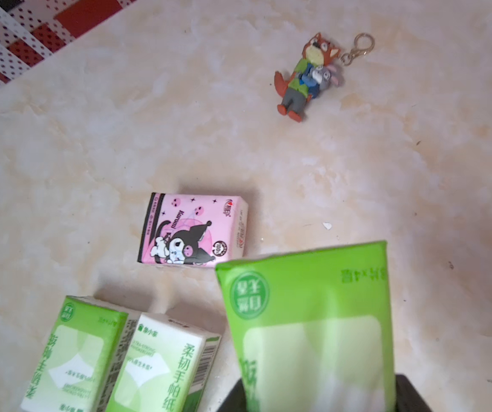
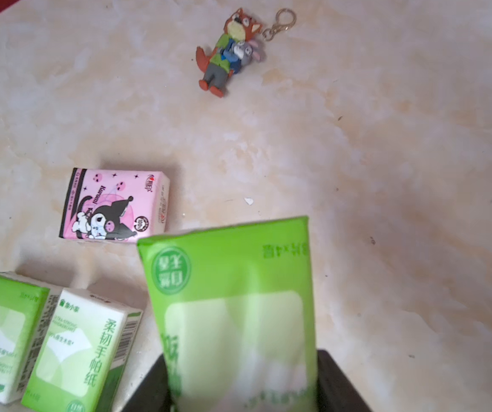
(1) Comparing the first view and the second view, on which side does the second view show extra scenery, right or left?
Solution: Right.
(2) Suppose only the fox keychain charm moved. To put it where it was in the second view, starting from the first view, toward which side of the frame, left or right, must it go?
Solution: Left.
